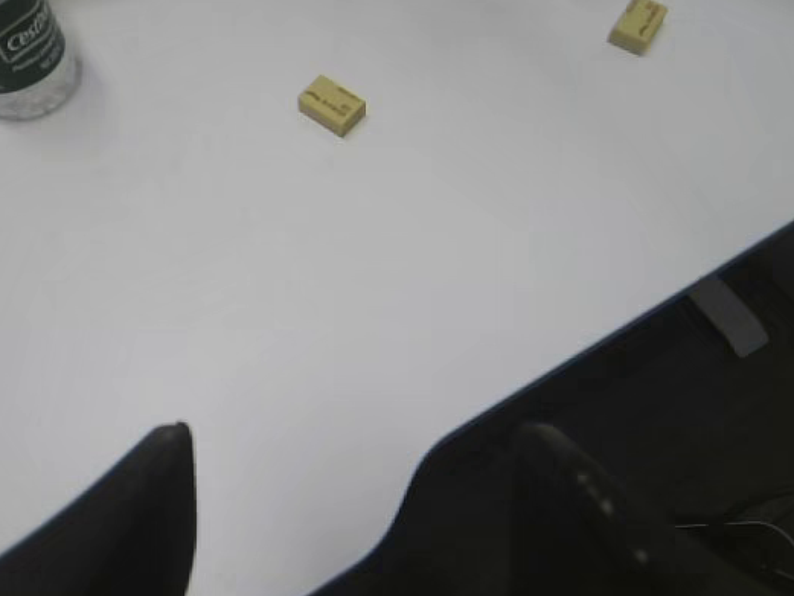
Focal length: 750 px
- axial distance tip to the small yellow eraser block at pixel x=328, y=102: 309 mm
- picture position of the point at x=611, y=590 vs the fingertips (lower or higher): Lower
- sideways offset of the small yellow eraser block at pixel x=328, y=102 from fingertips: Left 8 mm
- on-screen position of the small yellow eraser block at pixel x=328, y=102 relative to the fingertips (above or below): Above
